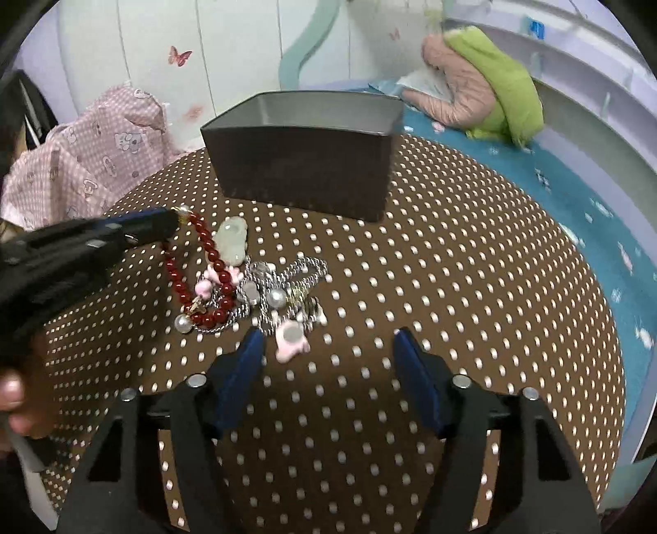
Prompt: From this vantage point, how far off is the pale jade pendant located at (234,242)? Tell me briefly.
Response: The range from the camera to the pale jade pendant located at (234,242) is 6.4 inches.

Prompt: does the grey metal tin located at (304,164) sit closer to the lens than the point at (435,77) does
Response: Yes.

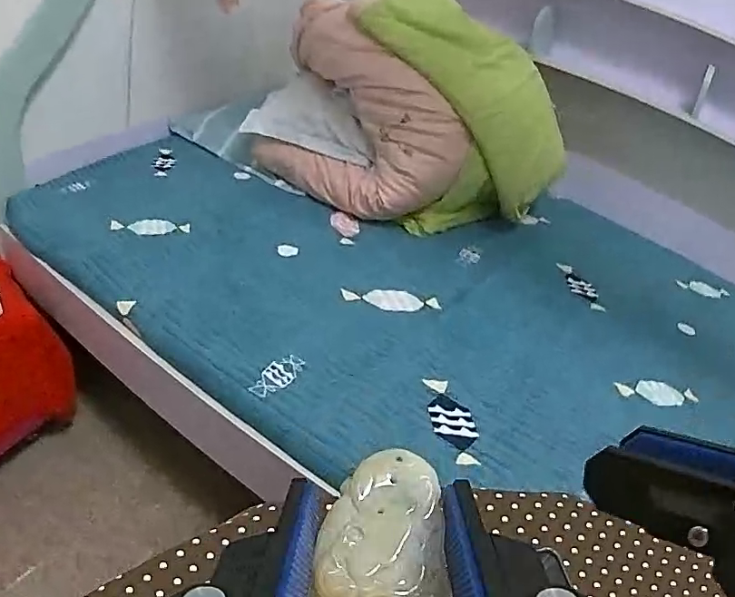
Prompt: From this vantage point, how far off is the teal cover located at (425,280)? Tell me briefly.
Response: The range from the camera to the teal cover located at (425,280) is 41.9 inches.

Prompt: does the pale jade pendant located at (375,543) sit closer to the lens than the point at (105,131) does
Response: Yes.

